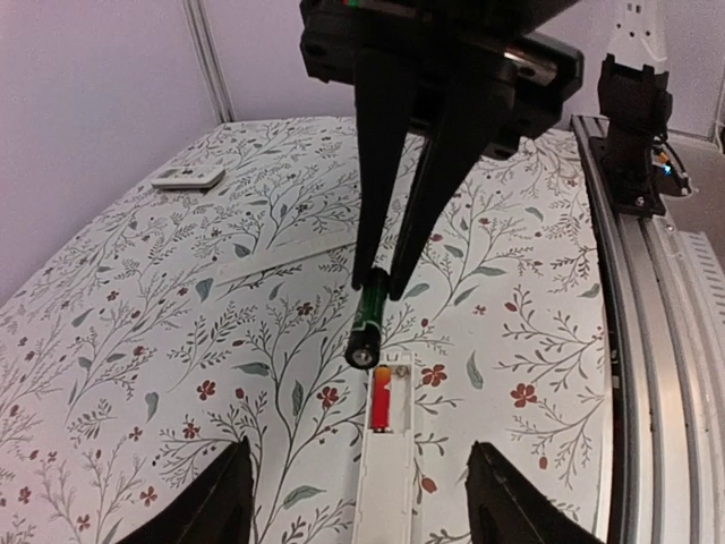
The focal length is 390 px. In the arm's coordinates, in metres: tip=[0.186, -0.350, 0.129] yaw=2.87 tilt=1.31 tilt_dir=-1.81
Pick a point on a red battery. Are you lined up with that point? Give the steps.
Red battery: pixel (381, 379)
Where the gripper would land if lowered straight down: (385, 531)
Error right in the picture: about 0.001 m
Error up in the picture: about 0.095 m
Picture right, in the arm's axes = (cos(yaw), sin(yaw)) = (cos(2.87), sin(2.87)) = (-0.963, 0.268)
Picture up, in the arm's axes = (-sin(yaw), cos(yaw)) = (-0.268, -0.963)
Move = error right * picture right + error up * picture up = 0.001 * (-0.963, 0.268) + 0.095 * (-0.268, -0.963) = (-0.026, -0.091) m
New position = tip + move = (0.186, -0.350) + (-0.026, -0.091) = (0.160, -0.441) m
Length of the move = sqrt((-0.026)^2 + (-0.091)^2) = 0.095 m
Lined up (within 0.02 m)? 0.095 >= 0.02, so no
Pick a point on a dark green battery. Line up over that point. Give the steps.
Dark green battery: pixel (366, 334)
Where the gripper would land if lowered straight down: (385, 531)
Error right in the picture: about 0.003 m
Error up in the picture: about 0.033 m
Picture right, in the arm's axes = (cos(yaw), sin(yaw)) = (cos(2.87), sin(2.87)) = (-0.963, 0.268)
Picture up, in the arm's axes = (-sin(yaw), cos(yaw)) = (-0.268, -0.963)
Move = error right * picture right + error up * picture up = 0.003 * (-0.963, 0.268) + 0.033 * (-0.268, -0.963) = (-0.012, -0.031) m
New position = tip + move = (0.186, -0.350) + (-0.012, -0.031) = (0.174, -0.381) m
Length of the move = sqrt((-0.012)^2 + (-0.031)^2) = 0.033 m
Already lined up (within 0.02 m)? 0.033 >= 0.02, so no
